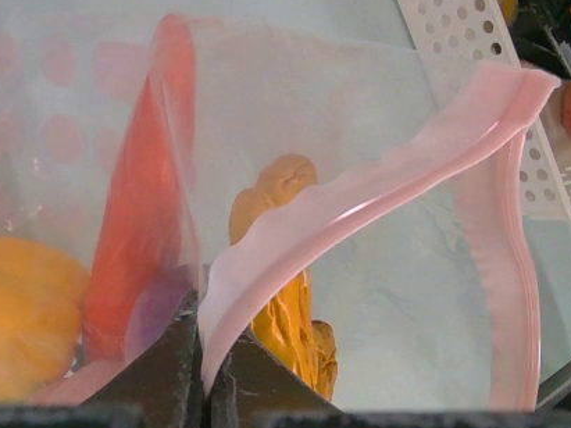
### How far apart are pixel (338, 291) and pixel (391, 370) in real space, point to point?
7.3 centimeters or so.

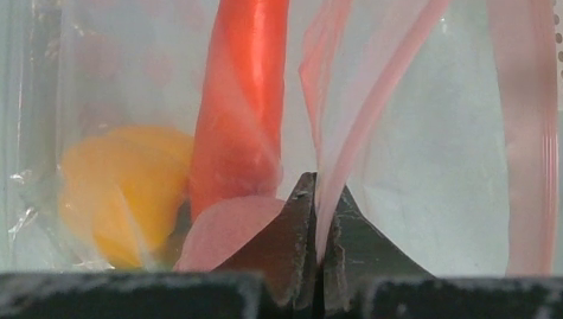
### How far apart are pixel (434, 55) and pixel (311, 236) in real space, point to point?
33.0 centimeters or so.

